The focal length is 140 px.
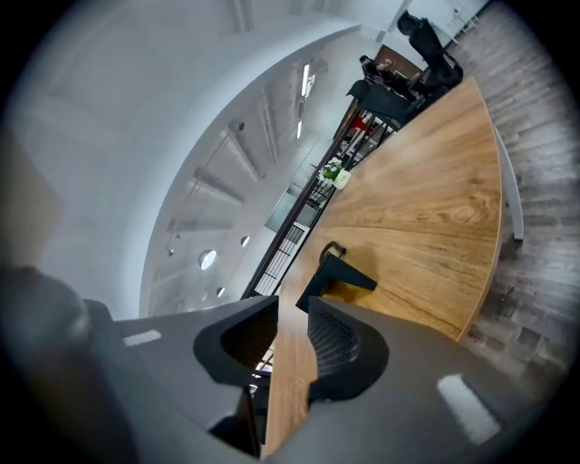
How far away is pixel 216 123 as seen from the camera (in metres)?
1.097

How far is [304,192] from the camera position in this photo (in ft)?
3.687

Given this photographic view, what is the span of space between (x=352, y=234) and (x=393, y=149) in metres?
0.365

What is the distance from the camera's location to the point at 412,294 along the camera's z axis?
5.31 inches

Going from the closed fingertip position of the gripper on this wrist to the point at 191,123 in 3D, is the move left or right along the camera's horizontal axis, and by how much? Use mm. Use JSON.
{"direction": "left", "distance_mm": 1038}

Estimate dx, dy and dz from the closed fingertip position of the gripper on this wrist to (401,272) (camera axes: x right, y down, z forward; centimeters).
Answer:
(17.8, 1.2, 6.5)

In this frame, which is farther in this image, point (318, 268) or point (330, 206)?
point (330, 206)

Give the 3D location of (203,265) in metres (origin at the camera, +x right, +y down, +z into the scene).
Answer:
(-2.061, 0.819, 2.855)

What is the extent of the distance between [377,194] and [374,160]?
286mm

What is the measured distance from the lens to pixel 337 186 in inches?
32.26

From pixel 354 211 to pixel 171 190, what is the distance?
1.616 metres

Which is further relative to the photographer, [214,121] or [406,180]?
[214,121]

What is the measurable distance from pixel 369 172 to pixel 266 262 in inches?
38.53

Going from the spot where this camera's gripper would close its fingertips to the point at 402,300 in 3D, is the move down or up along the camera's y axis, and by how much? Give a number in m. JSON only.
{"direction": "down", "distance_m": 0.043}

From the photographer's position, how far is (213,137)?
119.6 centimetres

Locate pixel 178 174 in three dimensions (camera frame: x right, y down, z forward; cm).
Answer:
(-111.8, -56.0, 108.6)

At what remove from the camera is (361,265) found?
0.919 feet

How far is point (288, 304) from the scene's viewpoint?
566 mm

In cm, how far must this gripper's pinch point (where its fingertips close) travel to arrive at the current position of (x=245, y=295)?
126.7

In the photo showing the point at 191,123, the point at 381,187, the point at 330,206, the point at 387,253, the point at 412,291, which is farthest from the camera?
the point at 191,123

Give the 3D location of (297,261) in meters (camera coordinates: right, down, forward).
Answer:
(0.045, 0.209, 0.902)

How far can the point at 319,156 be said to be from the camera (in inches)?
213.93

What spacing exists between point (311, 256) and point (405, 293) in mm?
540

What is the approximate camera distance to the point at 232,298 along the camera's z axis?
6.175m

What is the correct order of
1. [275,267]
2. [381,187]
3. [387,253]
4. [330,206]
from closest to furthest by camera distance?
[387,253]
[381,187]
[330,206]
[275,267]

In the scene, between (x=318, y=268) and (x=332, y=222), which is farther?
(x=332, y=222)

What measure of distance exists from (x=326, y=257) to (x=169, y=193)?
1606mm
